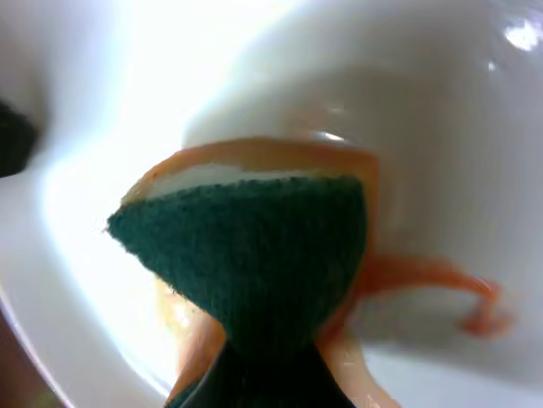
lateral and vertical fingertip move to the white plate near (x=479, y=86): 4.2 centimetres right, 6.2 centimetres up
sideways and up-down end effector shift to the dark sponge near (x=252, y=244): 0.3 centimetres left, 3.5 centimetres up
